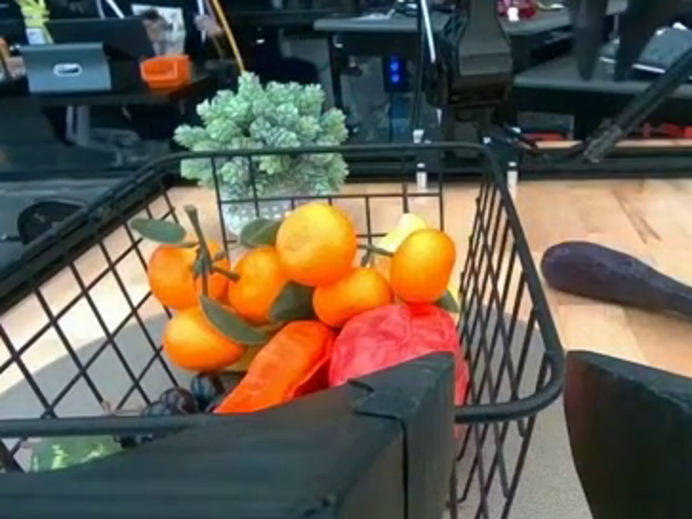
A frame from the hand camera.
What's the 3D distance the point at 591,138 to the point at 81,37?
I'd say 187.4 cm.

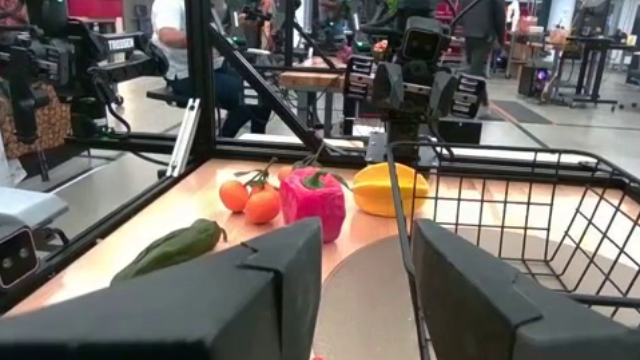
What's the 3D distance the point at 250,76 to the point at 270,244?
I'd say 69.3 cm.

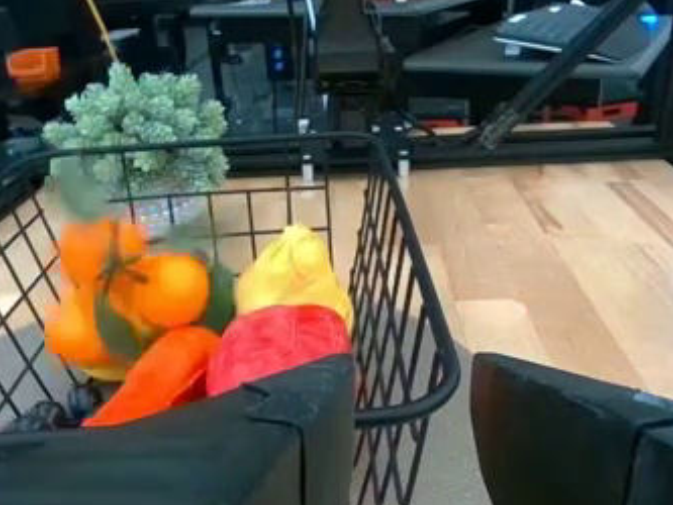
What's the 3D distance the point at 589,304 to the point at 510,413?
I'd say 40.3 cm.

